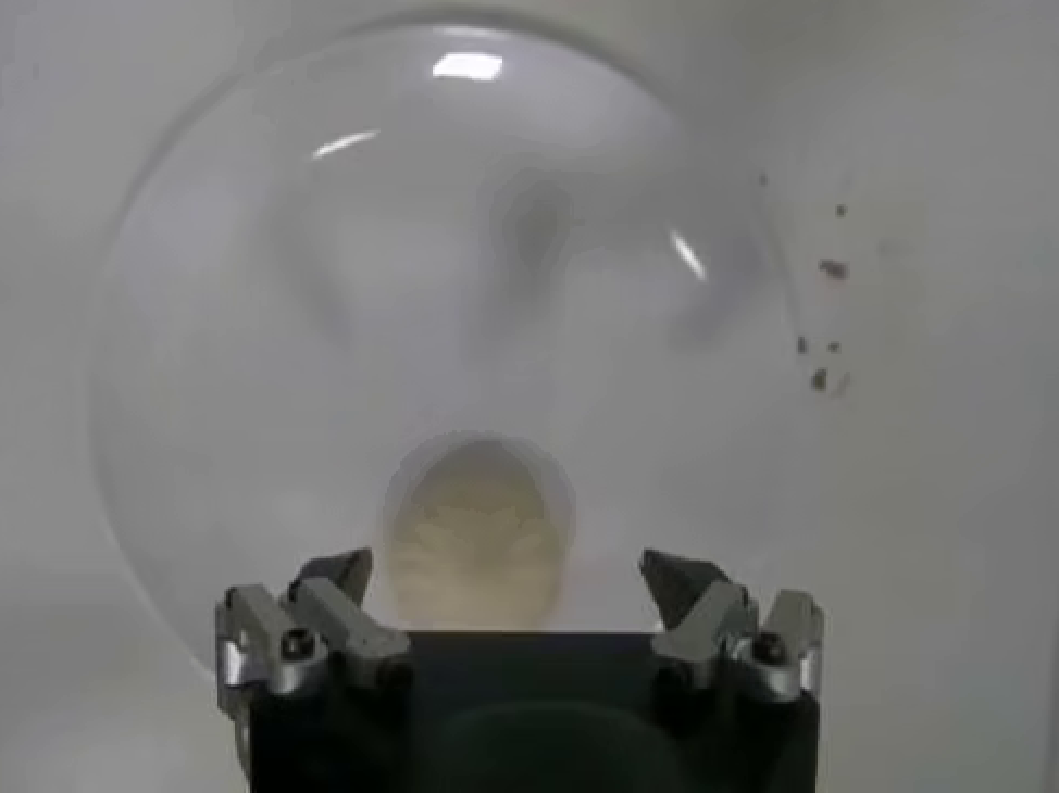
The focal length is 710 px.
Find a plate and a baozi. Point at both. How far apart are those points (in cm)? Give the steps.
Plate: pixel (251, 277), depth ≈ 31.2 cm
Baozi: pixel (472, 526), depth ≈ 33.3 cm
Gap across the image ≈ 14.9 cm
Depth gap = 33.3 − 31.2 = 2.1 cm
Total distance = √(gap across the image² + depth gap²) = √(14.9² + 2.1²) = 15.0 cm
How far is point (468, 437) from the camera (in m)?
0.332
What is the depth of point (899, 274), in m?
0.357
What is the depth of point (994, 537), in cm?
36.8
